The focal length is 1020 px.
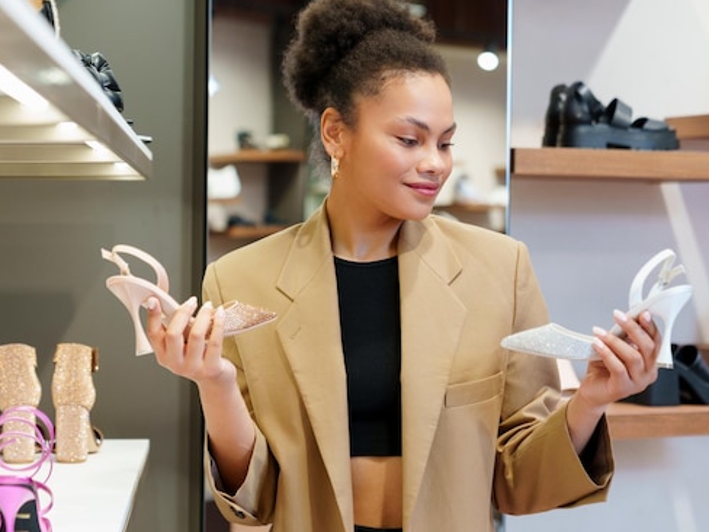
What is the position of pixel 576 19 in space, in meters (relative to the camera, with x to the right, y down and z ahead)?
(0.62, -0.69, 2.88)

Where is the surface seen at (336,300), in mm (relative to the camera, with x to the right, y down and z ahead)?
(-28, 52, 1564)

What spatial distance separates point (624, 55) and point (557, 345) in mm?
1765

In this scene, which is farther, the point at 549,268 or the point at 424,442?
the point at 549,268

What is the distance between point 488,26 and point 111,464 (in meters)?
1.47

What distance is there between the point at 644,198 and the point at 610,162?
1.39 ft

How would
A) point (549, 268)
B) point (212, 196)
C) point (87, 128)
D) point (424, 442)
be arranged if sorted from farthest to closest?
point (549, 268)
point (212, 196)
point (424, 442)
point (87, 128)

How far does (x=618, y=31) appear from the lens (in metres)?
2.93

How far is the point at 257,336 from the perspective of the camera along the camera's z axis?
159 cm

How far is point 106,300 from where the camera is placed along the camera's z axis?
2.46 m

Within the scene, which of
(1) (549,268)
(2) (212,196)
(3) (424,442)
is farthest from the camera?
(1) (549,268)

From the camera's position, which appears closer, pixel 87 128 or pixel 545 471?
pixel 87 128

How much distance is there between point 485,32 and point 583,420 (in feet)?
4.91

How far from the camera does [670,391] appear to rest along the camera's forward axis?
8.92ft

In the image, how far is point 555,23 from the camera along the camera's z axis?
287 cm

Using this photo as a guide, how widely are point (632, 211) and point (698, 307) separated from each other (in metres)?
0.36

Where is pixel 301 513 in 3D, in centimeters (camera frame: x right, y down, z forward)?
(-8, 37, 153)

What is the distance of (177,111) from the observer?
8.20 feet

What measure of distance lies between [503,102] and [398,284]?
1215 mm

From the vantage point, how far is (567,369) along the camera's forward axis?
2664 mm

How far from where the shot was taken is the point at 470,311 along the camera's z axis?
1593 millimetres

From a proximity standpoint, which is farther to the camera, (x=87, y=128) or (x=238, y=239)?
(x=238, y=239)

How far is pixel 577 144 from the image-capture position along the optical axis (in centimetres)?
264
